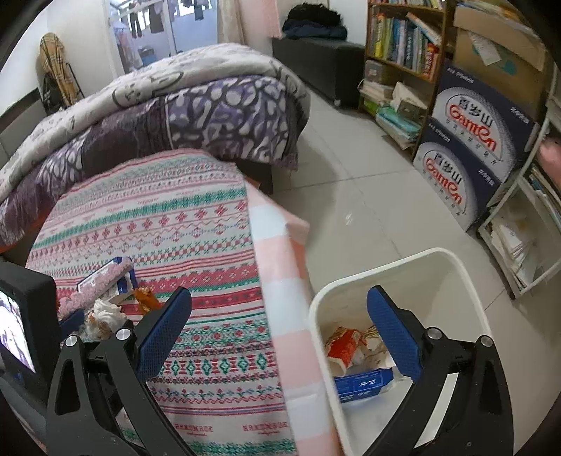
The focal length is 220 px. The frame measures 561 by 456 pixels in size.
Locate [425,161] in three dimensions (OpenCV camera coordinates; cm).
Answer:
(56.2, -26.2, 67.2)

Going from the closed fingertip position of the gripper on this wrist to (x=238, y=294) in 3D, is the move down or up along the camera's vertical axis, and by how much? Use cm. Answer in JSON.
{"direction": "down", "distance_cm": 3.2}

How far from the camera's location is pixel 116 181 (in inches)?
13.39

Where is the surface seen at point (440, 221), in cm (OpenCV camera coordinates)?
(54.4, -2.6, 58.9)

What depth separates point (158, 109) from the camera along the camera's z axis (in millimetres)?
375

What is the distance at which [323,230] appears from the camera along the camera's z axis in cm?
58.8

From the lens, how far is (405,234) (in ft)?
1.864

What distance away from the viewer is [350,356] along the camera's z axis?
32.2cm

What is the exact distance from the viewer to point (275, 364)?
17.2 cm

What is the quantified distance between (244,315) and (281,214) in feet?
0.456

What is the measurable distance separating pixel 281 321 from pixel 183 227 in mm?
175

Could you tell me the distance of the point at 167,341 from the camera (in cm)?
7.7

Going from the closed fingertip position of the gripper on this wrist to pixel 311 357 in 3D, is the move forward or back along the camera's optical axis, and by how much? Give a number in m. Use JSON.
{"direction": "forward", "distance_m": 0.046}

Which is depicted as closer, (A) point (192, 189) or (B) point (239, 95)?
(A) point (192, 189)

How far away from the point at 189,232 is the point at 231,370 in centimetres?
17.6

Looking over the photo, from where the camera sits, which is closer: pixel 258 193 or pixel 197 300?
pixel 197 300

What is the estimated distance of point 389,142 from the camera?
865 mm

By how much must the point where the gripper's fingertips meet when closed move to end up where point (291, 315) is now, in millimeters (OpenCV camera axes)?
(10, 48, 73)

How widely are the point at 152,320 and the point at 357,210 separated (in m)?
0.630

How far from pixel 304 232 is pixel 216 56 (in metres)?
0.576

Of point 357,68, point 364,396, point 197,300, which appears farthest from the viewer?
point 357,68

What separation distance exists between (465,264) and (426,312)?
39.2cm

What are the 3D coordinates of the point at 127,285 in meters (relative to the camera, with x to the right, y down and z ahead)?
(-0.186, 0.068, 0.209)

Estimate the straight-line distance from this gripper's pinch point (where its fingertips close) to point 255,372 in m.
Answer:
0.107

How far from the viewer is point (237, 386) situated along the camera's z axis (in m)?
0.159

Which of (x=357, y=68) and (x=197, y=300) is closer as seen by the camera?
(x=197, y=300)

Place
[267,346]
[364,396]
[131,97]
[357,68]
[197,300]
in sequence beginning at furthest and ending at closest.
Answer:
1. [357,68]
2. [131,97]
3. [364,396]
4. [197,300]
5. [267,346]
